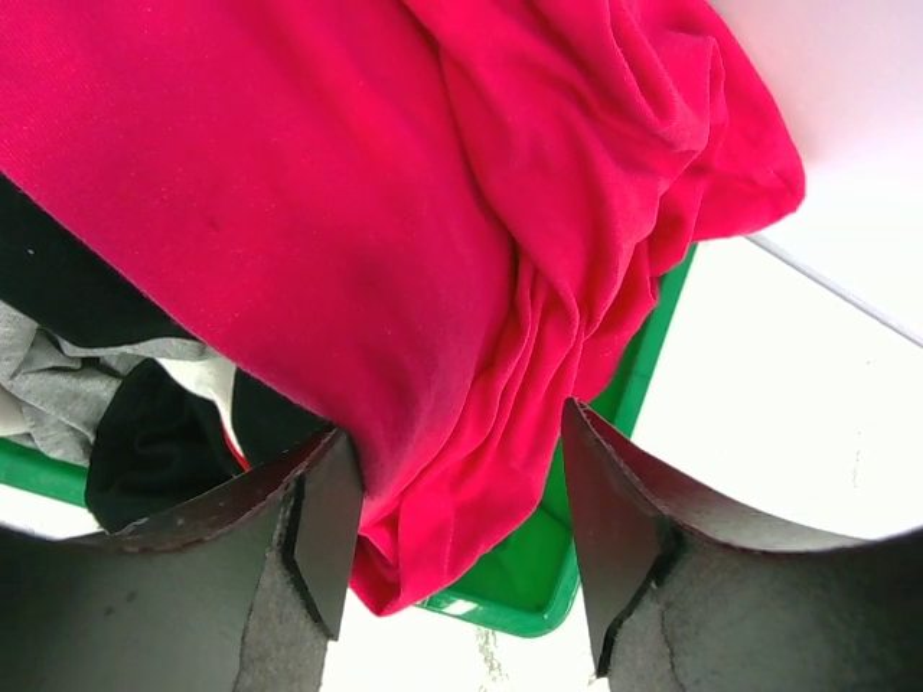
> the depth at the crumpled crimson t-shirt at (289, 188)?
The depth is 0.117 m.
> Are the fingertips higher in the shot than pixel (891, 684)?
Yes.
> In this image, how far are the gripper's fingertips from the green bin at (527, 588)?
The fingertips are 0.133 m from the green bin at (527, 588).
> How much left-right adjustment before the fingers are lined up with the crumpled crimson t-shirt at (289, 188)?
I'd say 0.036 m to the left.
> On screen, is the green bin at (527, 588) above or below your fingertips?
The green bin at (527, 588) appears below the fingertips in the image.
